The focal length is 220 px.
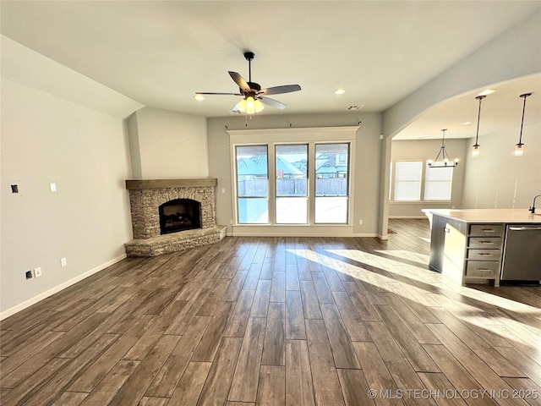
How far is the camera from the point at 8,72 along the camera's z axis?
247cm

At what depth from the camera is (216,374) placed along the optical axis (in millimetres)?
1746

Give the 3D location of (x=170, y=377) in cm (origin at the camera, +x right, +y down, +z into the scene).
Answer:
(-79, 138, 172)

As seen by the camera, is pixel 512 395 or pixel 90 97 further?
pixel 90 97

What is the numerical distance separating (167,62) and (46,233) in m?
2.82

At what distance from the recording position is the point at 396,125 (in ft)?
14.8

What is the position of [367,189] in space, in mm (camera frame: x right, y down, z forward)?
(2389, -323, 5363)

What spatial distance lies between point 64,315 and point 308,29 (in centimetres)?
414

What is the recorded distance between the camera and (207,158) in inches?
219

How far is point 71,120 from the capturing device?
10.9 ft

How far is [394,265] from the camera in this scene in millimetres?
3818

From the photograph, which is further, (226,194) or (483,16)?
(226,194)

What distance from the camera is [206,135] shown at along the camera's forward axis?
216 inches

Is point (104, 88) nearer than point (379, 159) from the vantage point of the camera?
Yes

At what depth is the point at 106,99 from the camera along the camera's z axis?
3.64 m

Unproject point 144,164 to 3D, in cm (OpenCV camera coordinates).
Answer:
(-264, -80, 454)

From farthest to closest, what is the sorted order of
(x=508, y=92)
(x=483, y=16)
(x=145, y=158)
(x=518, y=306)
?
(x=145, y=158), (x=508, y=92), (x=518, y=306), (x=483, y=16)

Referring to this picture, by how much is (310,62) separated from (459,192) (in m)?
8.02

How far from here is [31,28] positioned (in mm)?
2051

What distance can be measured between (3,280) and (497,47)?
5.99 meters

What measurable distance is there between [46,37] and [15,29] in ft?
0.66

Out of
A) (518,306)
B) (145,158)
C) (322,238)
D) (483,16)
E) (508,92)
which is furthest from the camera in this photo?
(322,238)

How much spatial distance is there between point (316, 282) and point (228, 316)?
1371mm
